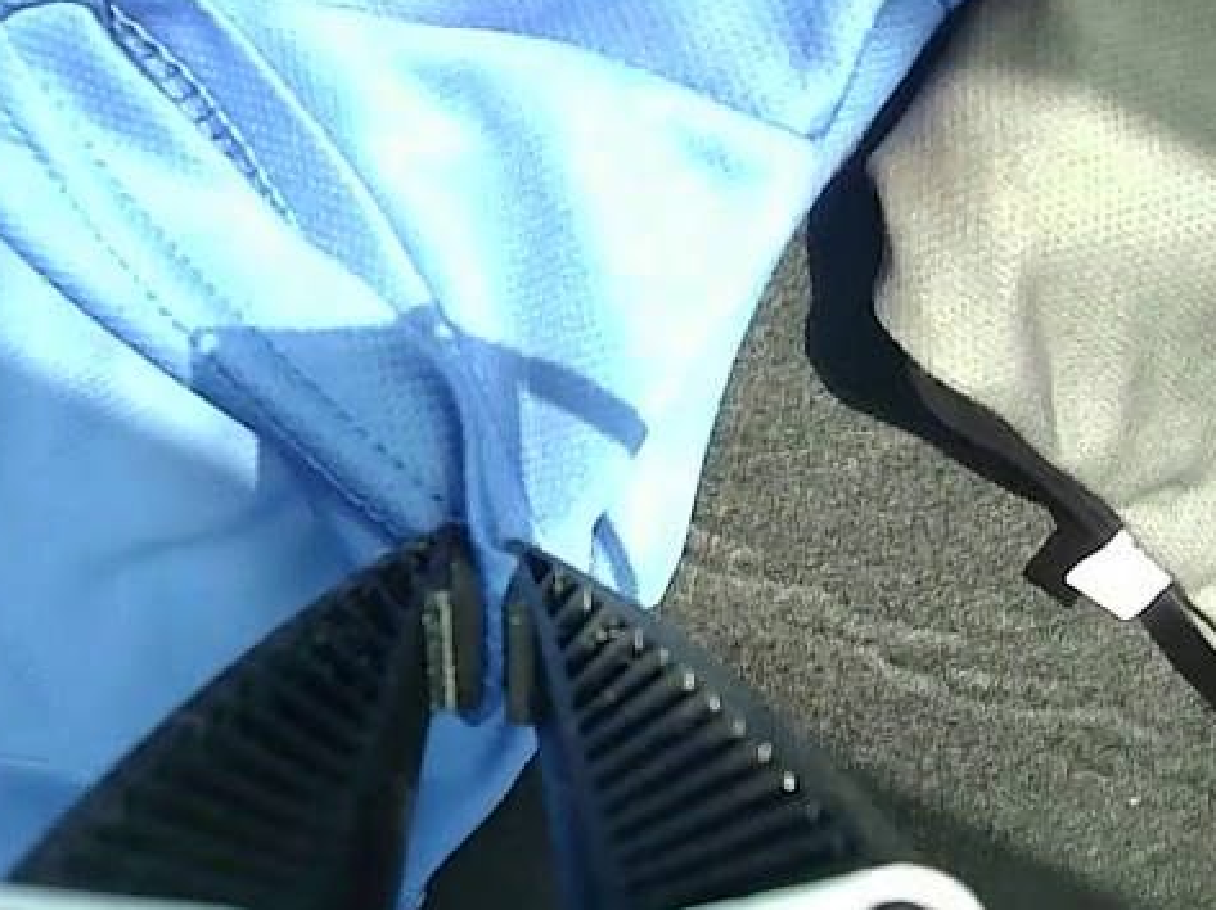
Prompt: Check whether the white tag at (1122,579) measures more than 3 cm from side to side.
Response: No

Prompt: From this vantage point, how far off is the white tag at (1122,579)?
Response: 8.0 in from the camera.

